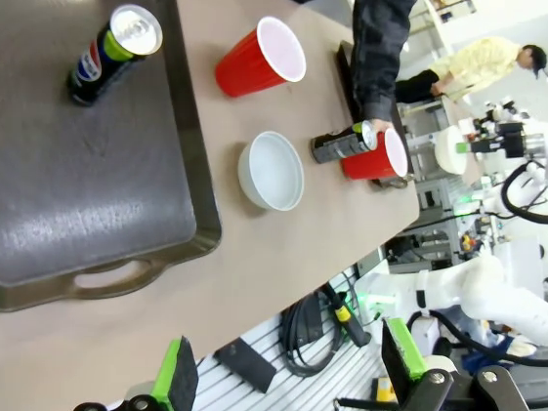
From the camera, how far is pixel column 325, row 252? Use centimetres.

64.3

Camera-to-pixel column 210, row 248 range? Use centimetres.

41.6

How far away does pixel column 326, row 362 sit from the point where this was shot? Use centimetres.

83.1

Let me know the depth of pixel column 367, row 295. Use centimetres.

101.2

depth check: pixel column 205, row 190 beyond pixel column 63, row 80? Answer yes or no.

yes

